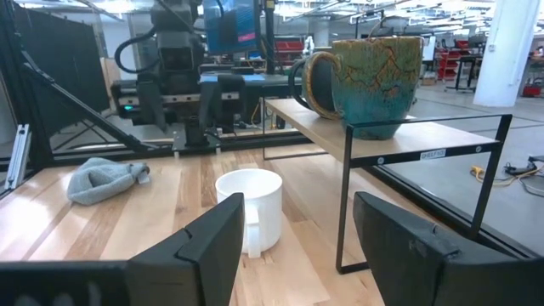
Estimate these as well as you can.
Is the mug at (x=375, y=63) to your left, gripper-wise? nope
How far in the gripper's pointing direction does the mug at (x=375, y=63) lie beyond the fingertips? The fingertips would come level with the mug at (x=375, y=63) after a forward move of 21 centimetres.
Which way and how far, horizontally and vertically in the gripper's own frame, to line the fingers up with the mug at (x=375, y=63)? The sideways and vertical offset from the gripper's axis to the mug at (x=375, y=63) is 10 centimetres to the right and 4 centimetres up.
